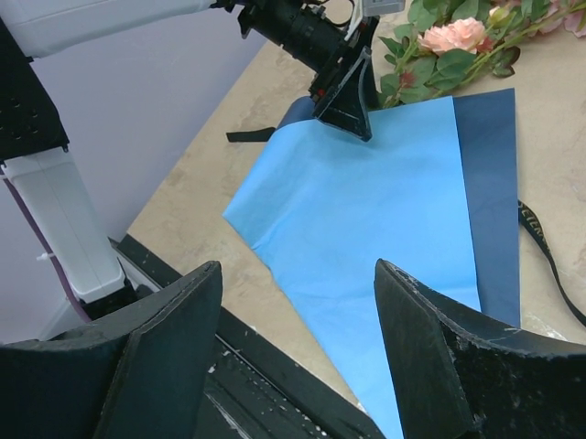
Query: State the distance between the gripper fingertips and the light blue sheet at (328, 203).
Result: 384 millimetres
